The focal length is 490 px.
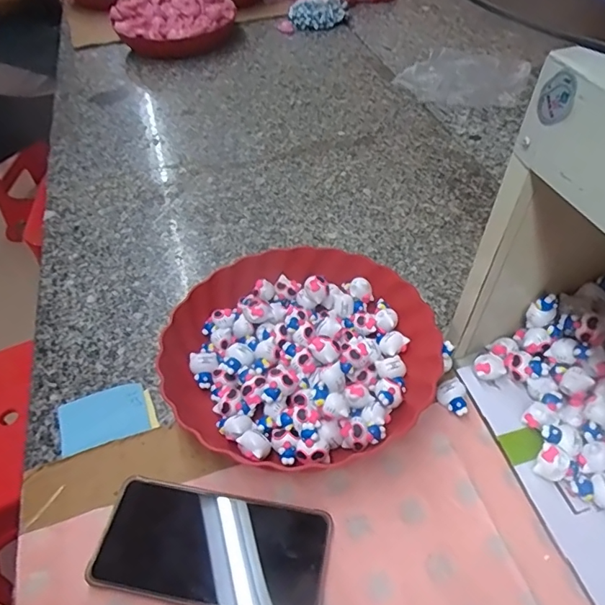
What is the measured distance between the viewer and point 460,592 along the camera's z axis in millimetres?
341

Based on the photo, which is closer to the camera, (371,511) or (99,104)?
(371,511)

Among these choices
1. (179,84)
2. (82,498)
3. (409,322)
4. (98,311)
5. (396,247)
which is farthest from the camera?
(179,84)

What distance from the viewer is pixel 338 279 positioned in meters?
0.512

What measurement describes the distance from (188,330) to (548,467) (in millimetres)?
324

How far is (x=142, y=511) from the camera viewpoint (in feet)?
1.235

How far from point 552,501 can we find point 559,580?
5.2 centimetres

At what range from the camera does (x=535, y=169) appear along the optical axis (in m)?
0.292

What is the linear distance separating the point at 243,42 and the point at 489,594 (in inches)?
39.16

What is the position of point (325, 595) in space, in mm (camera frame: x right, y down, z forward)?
(16, 205, 340)

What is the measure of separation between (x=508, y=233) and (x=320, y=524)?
0.821 feet

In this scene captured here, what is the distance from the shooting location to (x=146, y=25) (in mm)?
951

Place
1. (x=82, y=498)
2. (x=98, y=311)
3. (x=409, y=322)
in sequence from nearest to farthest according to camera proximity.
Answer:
(x=82, y=498), (x=409, y=322), (x=98, y=311)

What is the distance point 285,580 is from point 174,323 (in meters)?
0.235

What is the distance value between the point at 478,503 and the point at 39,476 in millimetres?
354

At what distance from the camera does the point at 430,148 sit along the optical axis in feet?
2.329

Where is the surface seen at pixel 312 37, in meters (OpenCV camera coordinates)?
(0.019, -0.524, 0.962)

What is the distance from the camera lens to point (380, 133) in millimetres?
740

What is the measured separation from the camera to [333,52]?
91.4 cm

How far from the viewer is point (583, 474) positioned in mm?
371

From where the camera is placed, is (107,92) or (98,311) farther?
(107,92)

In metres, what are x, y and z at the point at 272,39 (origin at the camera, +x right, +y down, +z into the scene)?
(-0.059, -0.520, 0.961)

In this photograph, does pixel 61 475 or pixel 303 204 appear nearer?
pixel 61 475
